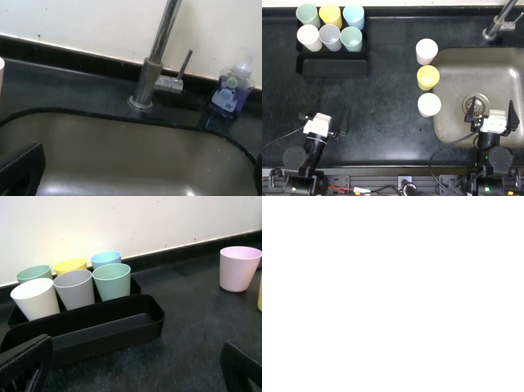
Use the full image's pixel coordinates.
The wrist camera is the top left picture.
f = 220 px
how far is the faucet at (160, 48) away from the gripper tips
In metres, please. No need to be exact. 0.30
side-to-side offset of the blue soap bottle at (233, 91) from fingertips
In metres, please. No need to be exact. right 0.18
Moving forward 0.7 metres along where it's aimed, does the hand stay short of the blue soap bottle at (233, 91)? No
